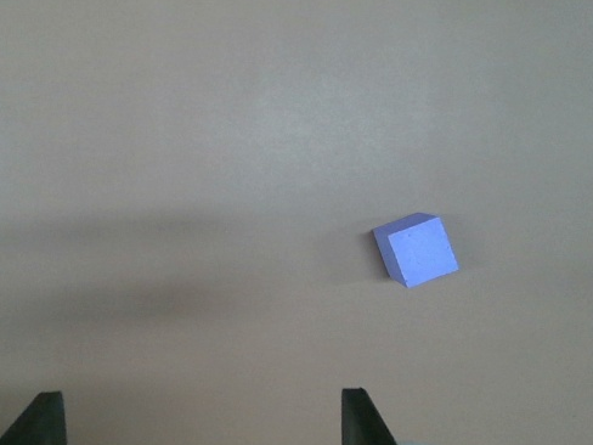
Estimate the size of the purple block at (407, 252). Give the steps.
Real size: about 7.6 cm
Endpoints: (382, 262), (448, 237)
Size in the image = sqrt((448 - 382)^2 + (262 - 237)^2) = 71 px
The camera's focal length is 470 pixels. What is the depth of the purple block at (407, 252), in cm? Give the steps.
Distance = focal length * real size / size in the image = 470 * 7.6 / 71 = 50.3 cm
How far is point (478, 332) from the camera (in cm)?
56.2
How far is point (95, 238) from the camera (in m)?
0.554
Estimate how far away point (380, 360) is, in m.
0.567
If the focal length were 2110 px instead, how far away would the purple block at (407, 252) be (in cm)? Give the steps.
Distance = focal length * real size / size in the image = 2110 * 7.6 / 71 = 225.9 cm
